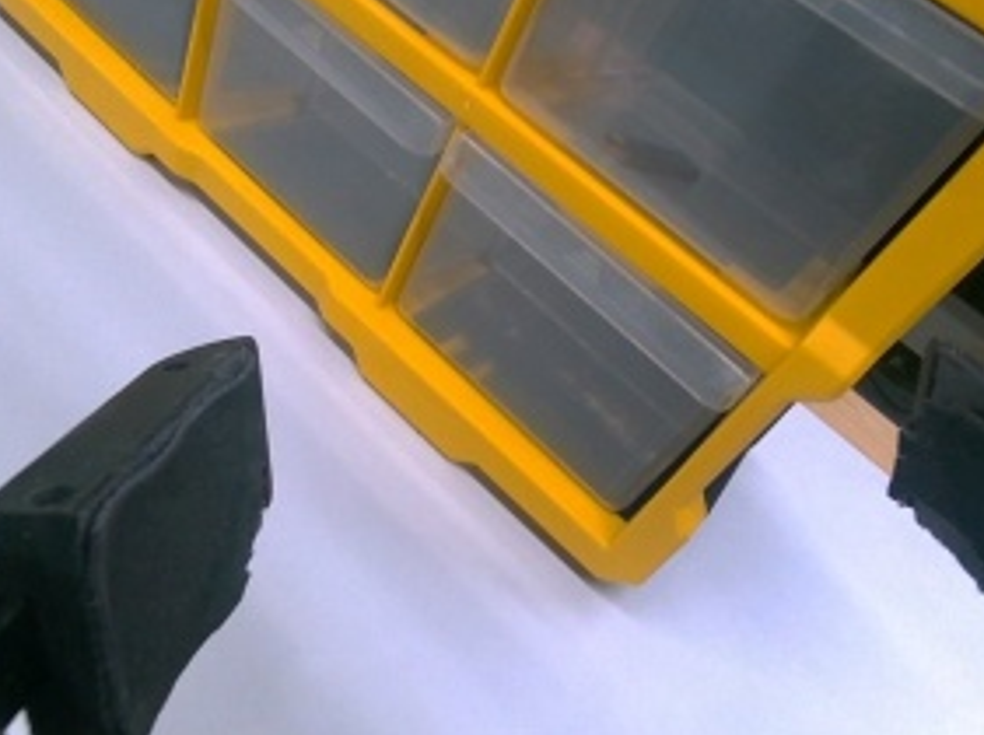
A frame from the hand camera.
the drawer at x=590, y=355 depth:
24.4cm
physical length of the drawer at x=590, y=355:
11.1cm
